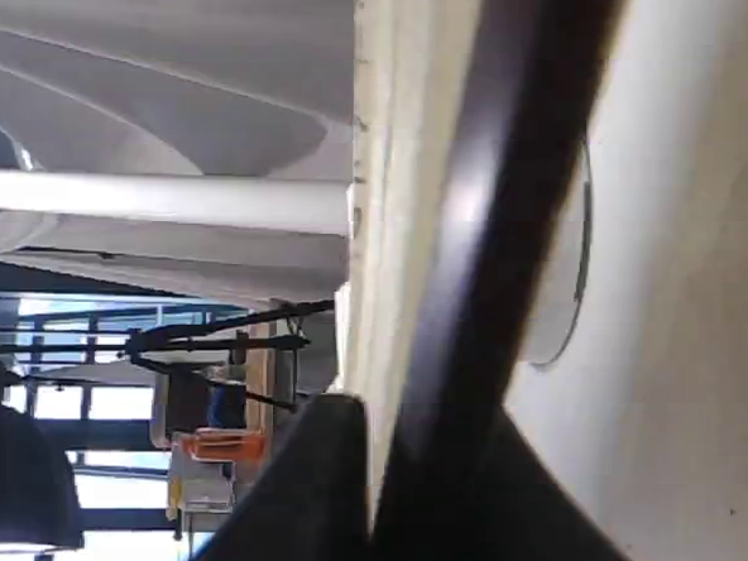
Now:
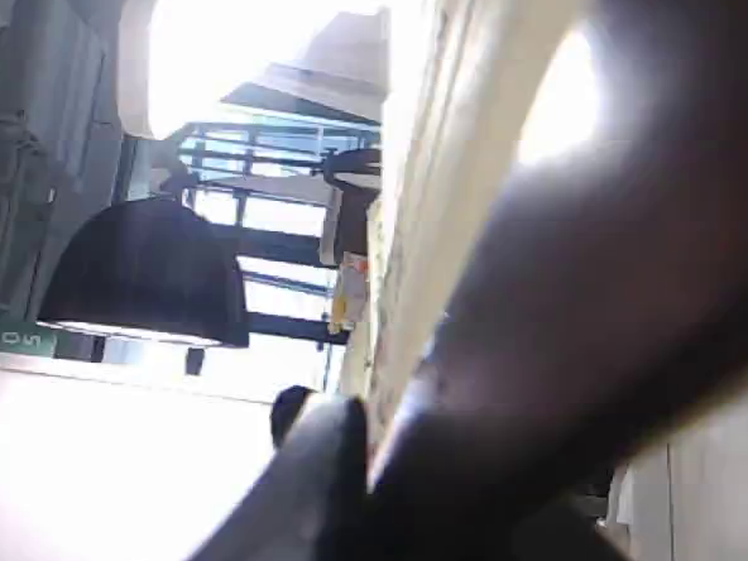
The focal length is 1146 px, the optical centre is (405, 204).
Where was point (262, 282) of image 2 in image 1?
[95, 474]
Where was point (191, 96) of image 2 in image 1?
out of view
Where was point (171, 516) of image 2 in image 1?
out of view
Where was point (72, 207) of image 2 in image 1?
out of view
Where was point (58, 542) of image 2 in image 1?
out of view
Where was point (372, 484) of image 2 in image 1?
on the gripper
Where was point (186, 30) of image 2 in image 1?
out of view
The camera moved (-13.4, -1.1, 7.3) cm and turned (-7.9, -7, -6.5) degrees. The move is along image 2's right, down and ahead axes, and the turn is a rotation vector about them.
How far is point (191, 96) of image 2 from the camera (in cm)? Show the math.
Same point in image 1: out of view, so can't triangulate
Depth ≈ 31.6 cm
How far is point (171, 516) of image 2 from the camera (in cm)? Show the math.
Same point in image 1: out of view, so can't triangulate
Depth ≈ 415.2 cm
